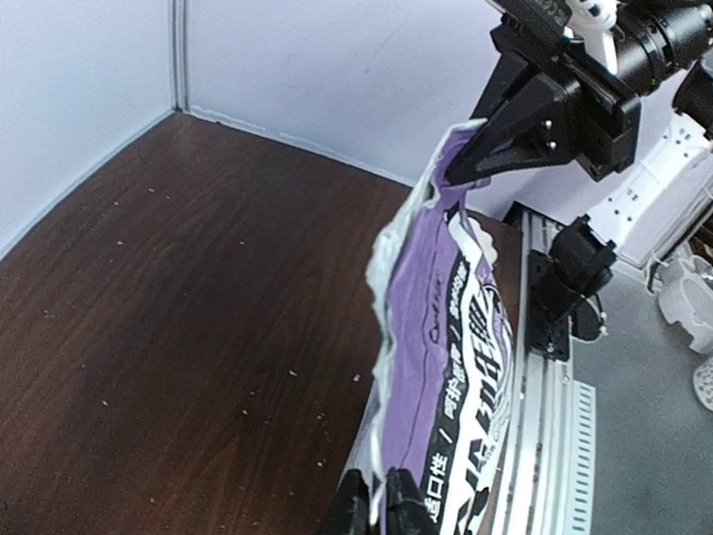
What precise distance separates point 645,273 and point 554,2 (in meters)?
0.719

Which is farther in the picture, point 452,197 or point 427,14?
point 427,14

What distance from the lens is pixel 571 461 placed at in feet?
1.252

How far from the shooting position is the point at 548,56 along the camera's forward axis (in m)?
0.174

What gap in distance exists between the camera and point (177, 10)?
587 millimetres

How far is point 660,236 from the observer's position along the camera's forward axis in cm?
60.1

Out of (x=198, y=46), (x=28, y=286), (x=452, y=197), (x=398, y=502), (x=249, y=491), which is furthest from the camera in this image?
(x=198, y=46)

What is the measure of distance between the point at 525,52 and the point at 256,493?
397 millimetres

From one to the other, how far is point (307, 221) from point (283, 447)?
31.6cm

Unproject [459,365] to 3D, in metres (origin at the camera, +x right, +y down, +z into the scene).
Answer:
(0.045, 0.043, 0.167)

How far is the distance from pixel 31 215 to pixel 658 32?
0.745 meters

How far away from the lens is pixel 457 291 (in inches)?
7.36

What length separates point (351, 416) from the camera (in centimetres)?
38.7

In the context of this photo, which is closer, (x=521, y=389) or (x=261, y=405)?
(x=261, y=405)

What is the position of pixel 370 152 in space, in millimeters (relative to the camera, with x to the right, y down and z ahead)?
(24, -214, 722)

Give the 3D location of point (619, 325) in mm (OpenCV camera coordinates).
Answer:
(424, 91, 541)

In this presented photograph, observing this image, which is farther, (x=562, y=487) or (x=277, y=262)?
(x=277, y=262)

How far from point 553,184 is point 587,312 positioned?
0.242 meters

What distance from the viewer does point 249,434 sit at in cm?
35.5

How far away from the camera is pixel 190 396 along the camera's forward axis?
0.367 metres

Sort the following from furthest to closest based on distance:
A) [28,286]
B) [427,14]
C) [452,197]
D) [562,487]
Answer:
[427,14]
[28,286]
[562,487]
[452,197]

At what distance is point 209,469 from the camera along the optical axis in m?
0.323

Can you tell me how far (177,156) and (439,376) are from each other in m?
0.615
